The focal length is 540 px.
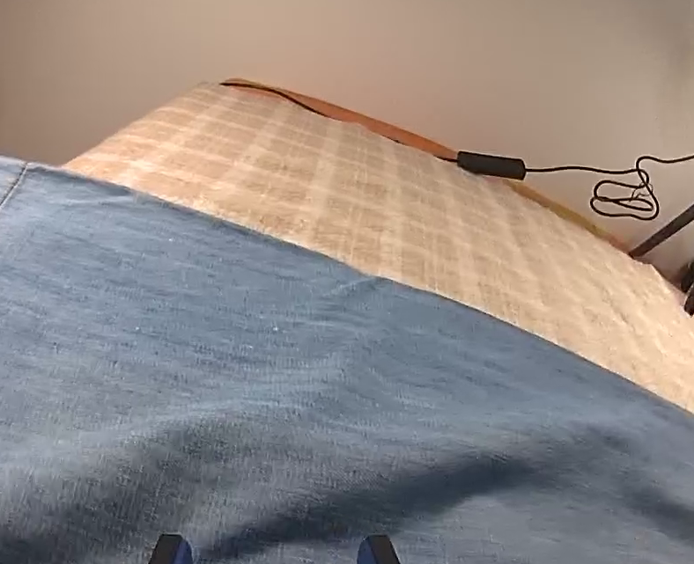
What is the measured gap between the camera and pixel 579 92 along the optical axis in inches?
20.27

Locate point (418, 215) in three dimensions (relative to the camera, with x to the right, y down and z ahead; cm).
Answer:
(4.4, -4.2, 32.9)

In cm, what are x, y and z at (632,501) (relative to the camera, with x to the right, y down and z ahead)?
(11.2, 7.6, 17.4)

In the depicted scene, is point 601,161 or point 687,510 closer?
point 687,510

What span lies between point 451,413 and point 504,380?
4.1 cm

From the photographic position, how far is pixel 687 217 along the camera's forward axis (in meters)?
0.524

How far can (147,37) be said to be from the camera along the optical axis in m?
0.517

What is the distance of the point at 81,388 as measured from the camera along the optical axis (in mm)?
128

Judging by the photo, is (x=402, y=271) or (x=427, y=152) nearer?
(x=402, y=271)

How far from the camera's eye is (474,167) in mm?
481

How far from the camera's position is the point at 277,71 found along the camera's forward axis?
53.5 cm

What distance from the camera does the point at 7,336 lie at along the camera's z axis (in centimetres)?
13.2

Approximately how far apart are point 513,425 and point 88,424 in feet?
0.451

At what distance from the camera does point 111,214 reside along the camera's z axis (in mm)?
194

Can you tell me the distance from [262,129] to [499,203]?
19.4 cm

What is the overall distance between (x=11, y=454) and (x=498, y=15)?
545 millimetres

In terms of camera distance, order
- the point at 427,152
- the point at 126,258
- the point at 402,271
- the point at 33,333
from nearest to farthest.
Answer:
the point at 33,333
the point at 126,258
the point at 402,271
the point at 427,152
